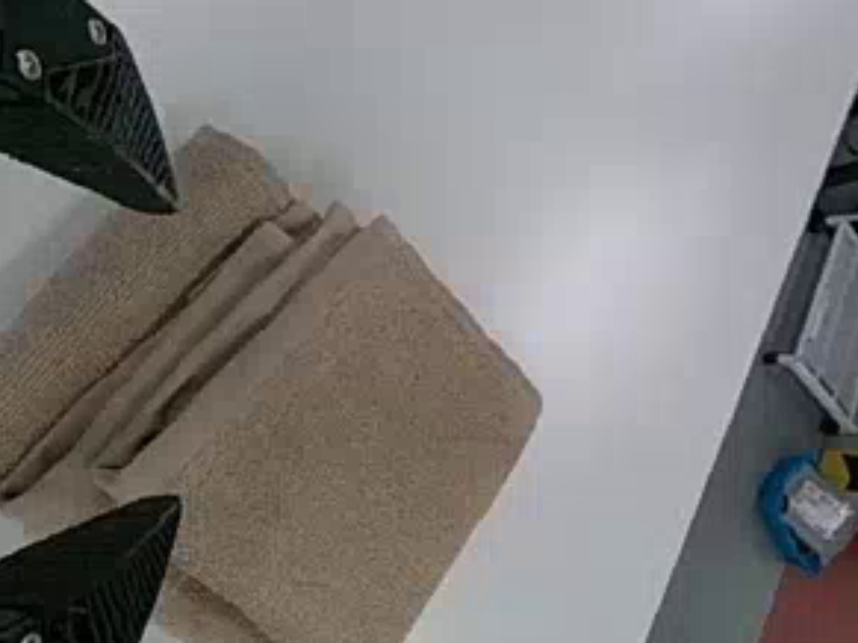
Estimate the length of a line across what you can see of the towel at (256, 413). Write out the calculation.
Physical size ≈ 20.3 cm
Endpoints: (50, 284), (463, 542)
Size in the image = sqrt((463 - 50)^2 + (542 - 284)^2) = 487 px
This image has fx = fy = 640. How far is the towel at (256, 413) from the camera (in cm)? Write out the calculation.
Depth = focal length * physical size / size in the image = 640 * 20.3 / 487 = 26.7 cm
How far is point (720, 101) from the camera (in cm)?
49.8
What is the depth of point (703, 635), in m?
1.732
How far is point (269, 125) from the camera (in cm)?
31.0
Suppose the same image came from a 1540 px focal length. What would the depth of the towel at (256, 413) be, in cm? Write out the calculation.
Depth = focal length * physical size / size in the image = 1540 * 20.3 / 487 = 64.2 cm
